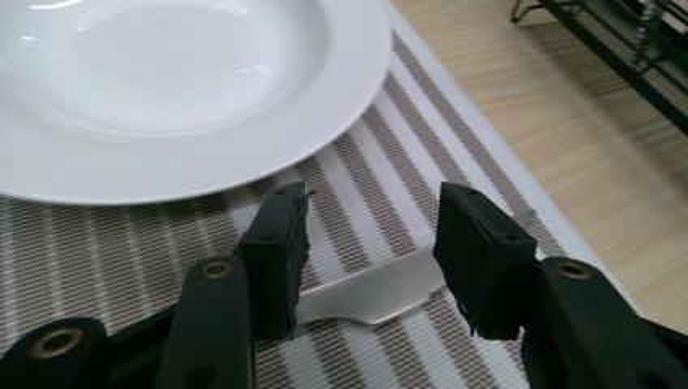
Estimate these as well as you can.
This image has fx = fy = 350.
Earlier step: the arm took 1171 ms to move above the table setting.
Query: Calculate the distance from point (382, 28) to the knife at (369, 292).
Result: 126 millimeters.
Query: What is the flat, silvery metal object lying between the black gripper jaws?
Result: A knife
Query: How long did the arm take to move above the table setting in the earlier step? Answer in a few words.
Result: 1171 ms
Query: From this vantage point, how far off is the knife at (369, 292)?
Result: 138 millimeters.
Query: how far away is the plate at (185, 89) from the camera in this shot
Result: 172 millimeters.
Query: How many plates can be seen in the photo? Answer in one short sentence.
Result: There is one plate.
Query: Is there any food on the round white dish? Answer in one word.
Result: No
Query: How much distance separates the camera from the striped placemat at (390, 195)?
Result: 165 millimeters.
